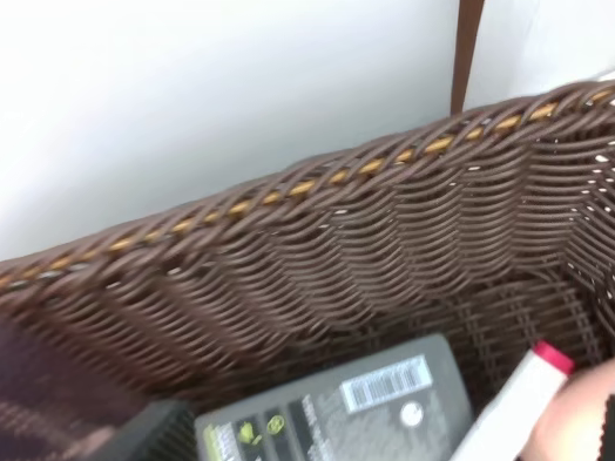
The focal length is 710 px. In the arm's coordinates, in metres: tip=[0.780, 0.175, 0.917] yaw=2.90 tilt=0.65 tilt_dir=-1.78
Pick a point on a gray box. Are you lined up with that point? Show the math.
Gray box: at (337, 442)
Where the gripper would land if it went straight down: (394, 424)
Error right in the picture: about -0.020 m
Error up in the picture: about -0.006 m
Picture right, in the arm's axes = (cos(yaw), sin(yaw)) = (cos(2.90), sin(2.90)) = (-0.971, 0.239)
Picture up, in the arm's axes = (-sin(yaw), cos(yaw)) = (-0.239, -0.971)
Move = error right * picture right + error up * picture up = -0.020 * (-0.971, 0.239) + (-0.006) * (-0.239, -0.971) = (0.021, 0.001) m
Target = tip + move = (0.780, 0.175) + (0.021, 0.001) = (0.801, 0.176) m
Length of the move = sqrt(0.021^2 + 0.001^2) = 0.021 m
Lined up (within 0.02 m)? 0.021 >= 0.02, so no
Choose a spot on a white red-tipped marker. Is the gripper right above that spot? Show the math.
White red-tipped marker: at (494, 436)
Where the gripper would land if it went straight down: (394, 424)
Error right in the picture: about 0.033 m
Error up in the picture: about -0.004 m
Picture right, in the arm's axes = (cos(yaw), sin(yaw)) = (cos(2.90), sin(2.90)) = (-0.971, 0.239)
Picture up, in the arm's axes = (-sin(yaw), cos(yaw)) = (-0.239, -0.971)
Move = error right * picture right + error up * picture up = 0.033 * (-0.971, 0.239) + (-0.004) * (-0.239, -0.971) = (-0.031, 0.012) m
Target = tip + move = (0.780, 0.175) + (-0.031, 0.012) = (0.749, 0.187) m
Length of the move = sqrt((-0.031)^2 + 0.012^2) = 0.033 m
Lined up (within 0.02 m)? 0.033 >= 0.02, so no
